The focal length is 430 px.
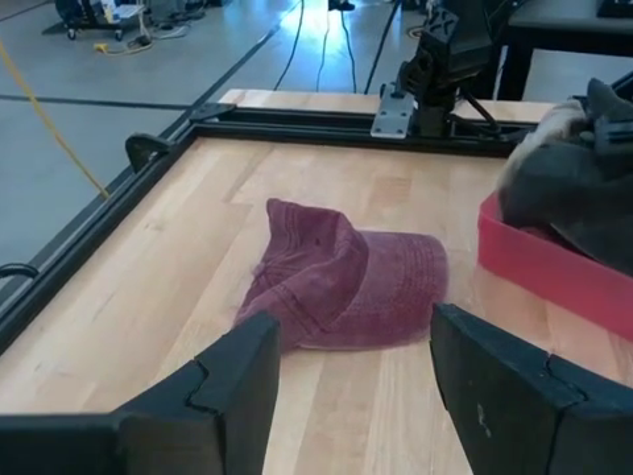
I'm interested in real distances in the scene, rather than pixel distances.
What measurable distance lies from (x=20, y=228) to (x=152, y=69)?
2002 mm

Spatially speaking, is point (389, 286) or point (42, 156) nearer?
point (389, 286)

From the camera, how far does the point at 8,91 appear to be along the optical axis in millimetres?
3309

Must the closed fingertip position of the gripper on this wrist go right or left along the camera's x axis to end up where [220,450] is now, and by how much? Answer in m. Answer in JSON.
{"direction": "left", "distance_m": 0.023}

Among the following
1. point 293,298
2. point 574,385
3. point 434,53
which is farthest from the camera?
point 434,53

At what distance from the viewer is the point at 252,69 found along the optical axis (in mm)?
3300

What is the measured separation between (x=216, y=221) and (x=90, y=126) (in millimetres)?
2727

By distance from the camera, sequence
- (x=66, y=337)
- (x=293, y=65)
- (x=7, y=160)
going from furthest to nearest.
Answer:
(x=293, y=65)
(x=7, y=160)
(x=66, y=337)

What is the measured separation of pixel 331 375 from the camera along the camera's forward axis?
35.8 cm

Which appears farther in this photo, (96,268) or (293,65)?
(293,65)

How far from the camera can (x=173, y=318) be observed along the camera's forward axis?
1.360ft

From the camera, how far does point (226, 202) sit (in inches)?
21.74

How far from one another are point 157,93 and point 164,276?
3025 mm

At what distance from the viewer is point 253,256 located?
47.4 centimetres

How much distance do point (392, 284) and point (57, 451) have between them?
1.163 feet

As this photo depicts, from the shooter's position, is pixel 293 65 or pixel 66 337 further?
pixel 293 65

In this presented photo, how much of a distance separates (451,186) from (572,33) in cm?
50.6

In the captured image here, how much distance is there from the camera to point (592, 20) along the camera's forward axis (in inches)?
30.66

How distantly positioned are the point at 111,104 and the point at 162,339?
10.076 feet

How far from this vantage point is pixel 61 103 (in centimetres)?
307.2

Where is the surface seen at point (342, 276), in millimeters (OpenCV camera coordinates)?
(22, 34, 371)

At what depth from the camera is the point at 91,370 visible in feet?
1.234

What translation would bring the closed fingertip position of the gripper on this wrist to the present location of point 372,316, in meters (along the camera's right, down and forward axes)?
(0.039, 0.048, 0.260)

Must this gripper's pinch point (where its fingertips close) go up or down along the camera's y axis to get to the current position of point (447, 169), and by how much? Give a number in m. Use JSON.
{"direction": "up", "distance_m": 0.111}

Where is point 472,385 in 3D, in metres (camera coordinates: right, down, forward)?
(0.030, 0.029, 0.083)

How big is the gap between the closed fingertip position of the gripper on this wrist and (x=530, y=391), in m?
0.051

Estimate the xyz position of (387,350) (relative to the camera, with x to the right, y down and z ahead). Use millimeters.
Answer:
(62, 98, 372)
